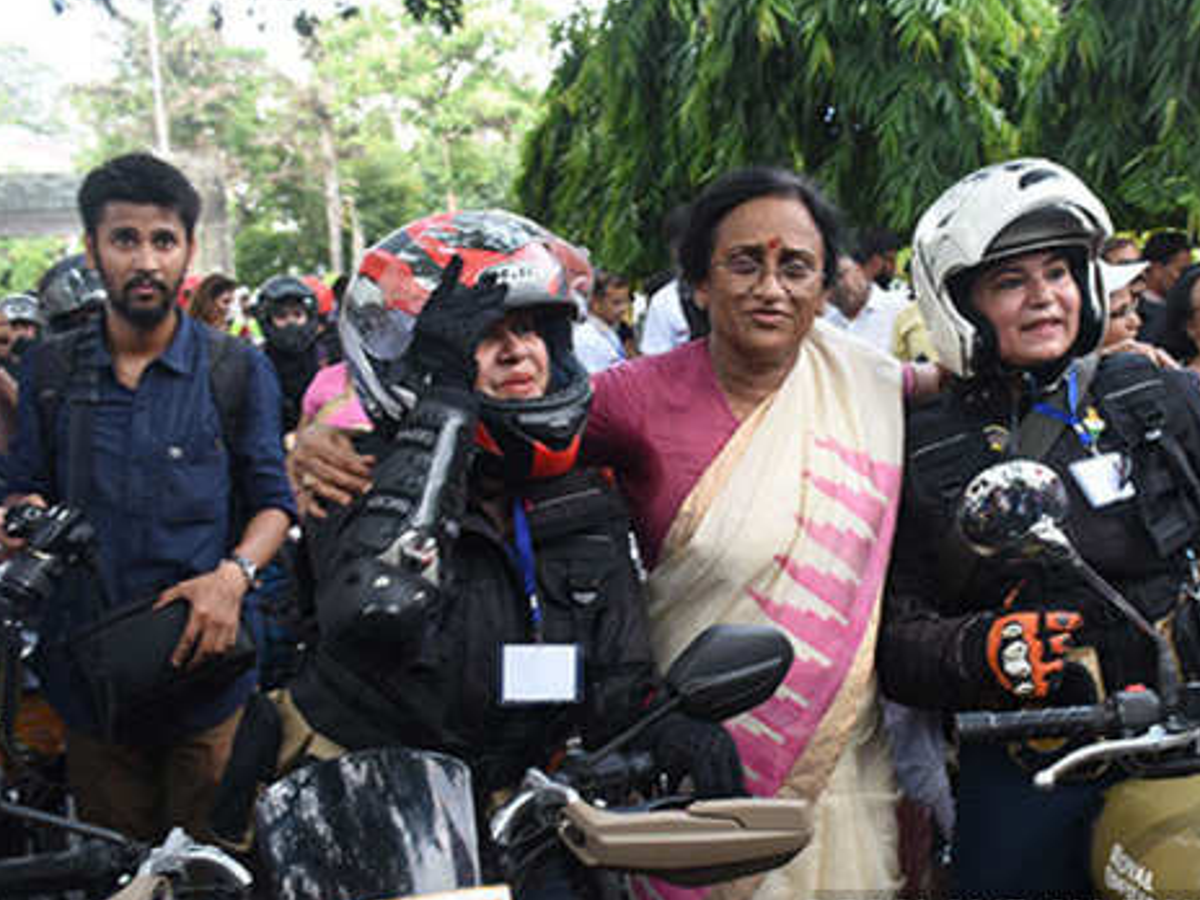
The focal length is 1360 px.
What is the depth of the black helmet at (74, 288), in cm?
571.1
